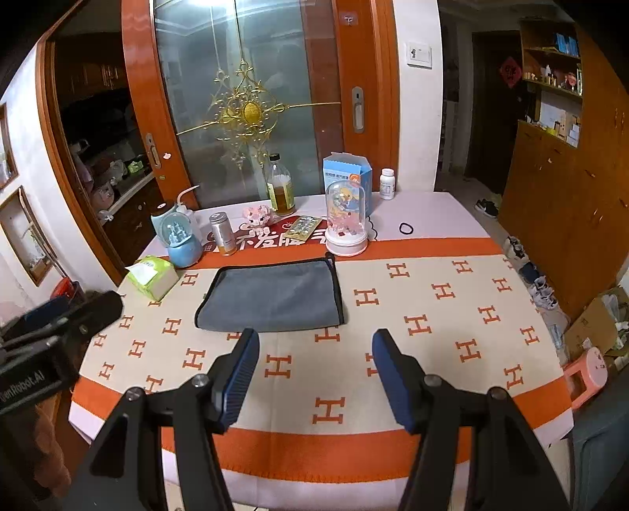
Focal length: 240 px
Input: Hey, could you tell me where the pink toy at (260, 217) sits relative to the gripper camera? Give me x, y, z in m, with the axes defined as x right, y down, z forward.
Output: (-0.154, -0.150, 0.655)
Input: I need the 3D location of the bottle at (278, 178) in the camera's coordinate frame (x right, y down, z forward). What is it in m?
Output: (-0.110, -0.273, 0.671)
